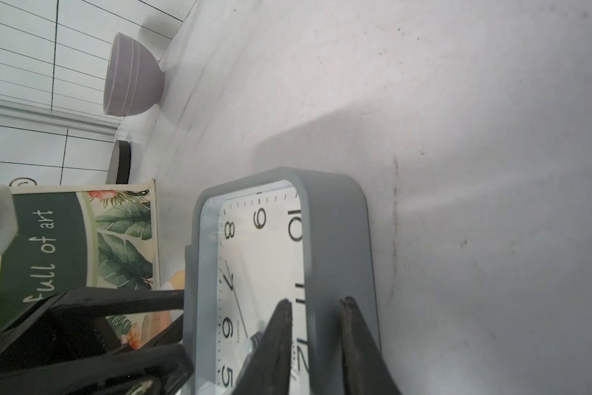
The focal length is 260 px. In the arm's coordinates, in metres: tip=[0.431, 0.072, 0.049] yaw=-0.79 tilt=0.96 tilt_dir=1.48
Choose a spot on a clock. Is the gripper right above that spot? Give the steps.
Clock: at (262, 239)
Spot straight below the gripper: (319, 312)
Offset right in the picture ≈ -0.042 m
Offset up in the picture ≈ 0.023 m
Picture right, in the arm's axes = (cos(yaw), sin(yaw)) = (cos(-0.79), sin(-0.79)) = (0.704, -0.710)
Picture up, in the arm's axes = (-sin(yaw), cos(yaw)) = (0.710, 0.704)
Move = offset right × picture right + offset up × picture up = -0.042 × (0.704, -0.710) + 0.023 × (0.710, 0.704) = (-0.013, 0.046) m
New position = tip + move = (0.431, 0.072) + (-0.013, 0.046) = (0.418, 0.118) m
Length of the move = √((-0.013)² + 0.046²) = 0.048 m
Lined up (within 0.02 m)? 0.048 ≥ 0.02, so no
